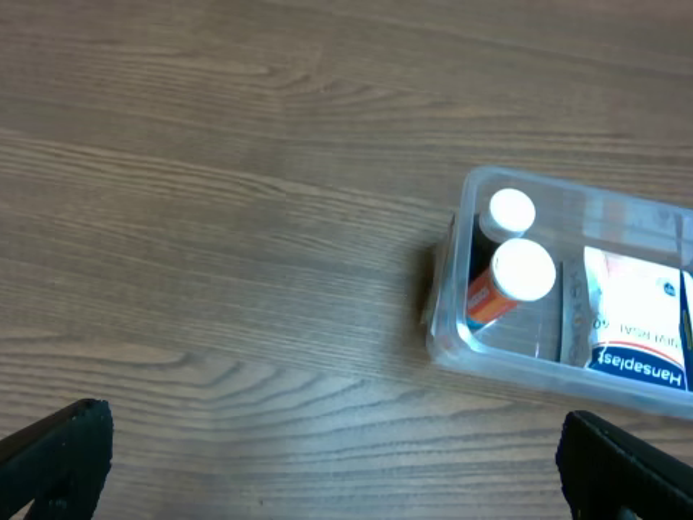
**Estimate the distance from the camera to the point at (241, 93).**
17.2 inches

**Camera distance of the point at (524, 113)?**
18.7 inches

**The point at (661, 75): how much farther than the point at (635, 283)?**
6.1 inches

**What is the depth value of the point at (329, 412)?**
13.6 inches

